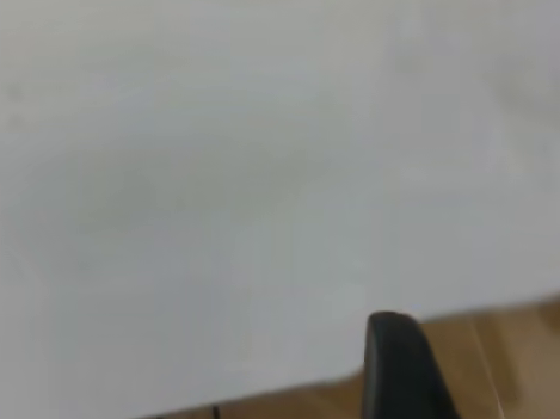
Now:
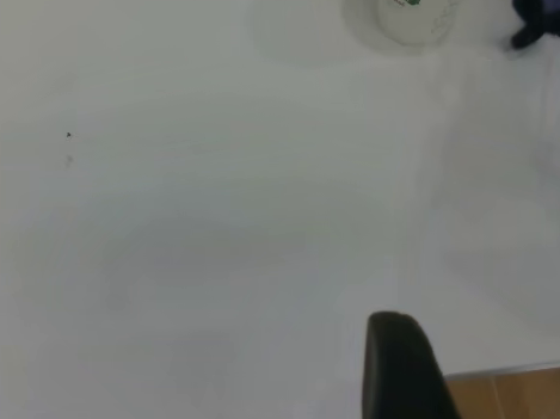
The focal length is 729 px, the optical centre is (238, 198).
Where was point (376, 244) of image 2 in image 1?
[342, 187]
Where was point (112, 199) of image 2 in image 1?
[63, 161]
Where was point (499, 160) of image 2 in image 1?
[463, 90]
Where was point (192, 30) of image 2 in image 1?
out of view
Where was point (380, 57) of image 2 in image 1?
out of view
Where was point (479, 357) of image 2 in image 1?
[451, 295]
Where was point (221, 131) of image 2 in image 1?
[173, 80]
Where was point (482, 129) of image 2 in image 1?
[444, 58]
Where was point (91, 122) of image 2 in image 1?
[33, 79]
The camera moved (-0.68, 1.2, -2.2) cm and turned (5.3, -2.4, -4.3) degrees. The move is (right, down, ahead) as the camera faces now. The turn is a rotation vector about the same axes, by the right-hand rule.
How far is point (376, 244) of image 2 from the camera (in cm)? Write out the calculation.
Same point in image 1: (342, 187)
Lens distortion: small
With the camera's turn undone = (342, 187) rotated by (-5.3, 2.4, 4.3) degrees = (372, 264)
Parallax in y = 264 - 244 = 20 px
Pixels from centre = 264 - 198 = 66 px
Depth = (focal length * move down - pixels from centre * move ahead) / parallax = (729 * 1.2 - 66 * (-2.2)) / 20 = (874.8 - (-145.2)) / 20 = 1020 / 20 = 51.0 cm
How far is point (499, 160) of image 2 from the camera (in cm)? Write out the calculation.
Same point in image 1: (463, 90)
Lens distortion: small
With the camera's turn undone = (463, 90) rotated by (-5.3, 2.4, 4.3) degrees = (500, 175)
Parallax in y = 175 - 160 = 15 px
Pixels from centre = 175 - 198 = -23 px
Depth = (focal length * move down - pixels from centre * move ahead) / parallax = (729 * 1.2 - (-23) * (-2.2)) / 15 = (874.8 - 50.6) / 15 = 824.2 / 15 = 54.9 cm
